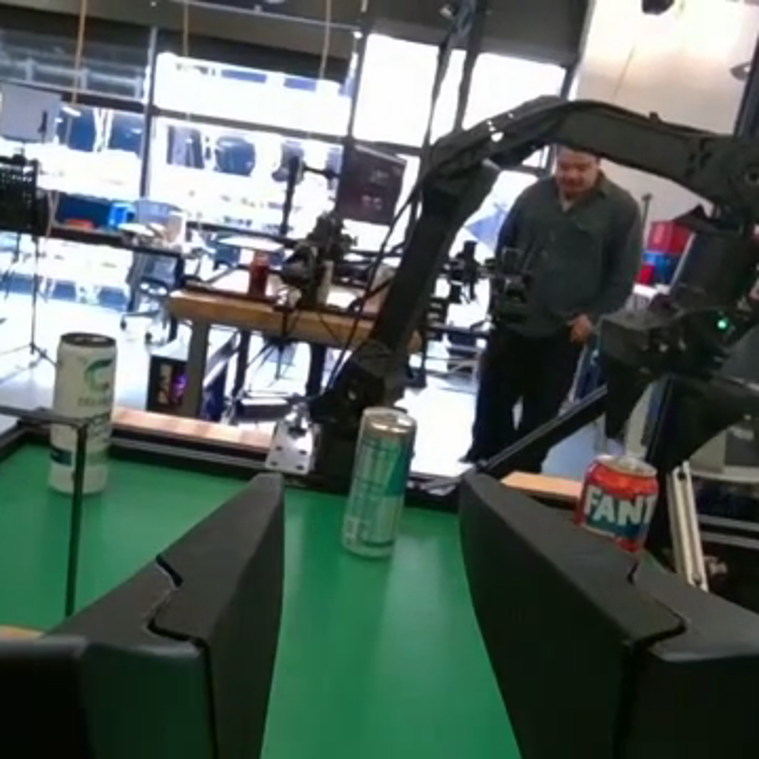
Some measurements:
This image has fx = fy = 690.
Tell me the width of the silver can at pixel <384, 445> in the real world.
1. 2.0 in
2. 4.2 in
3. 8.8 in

1. 2.0 in

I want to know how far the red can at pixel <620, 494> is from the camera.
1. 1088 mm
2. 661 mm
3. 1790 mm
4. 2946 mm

2. 661 mm

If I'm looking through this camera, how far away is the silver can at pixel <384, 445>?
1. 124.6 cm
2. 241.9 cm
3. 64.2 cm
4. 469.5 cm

3. 64.2 cm

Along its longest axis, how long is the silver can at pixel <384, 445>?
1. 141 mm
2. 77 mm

1. 141 mm

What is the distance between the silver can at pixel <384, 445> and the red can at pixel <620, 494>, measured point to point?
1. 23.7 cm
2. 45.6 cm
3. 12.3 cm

1. 23.7 cm

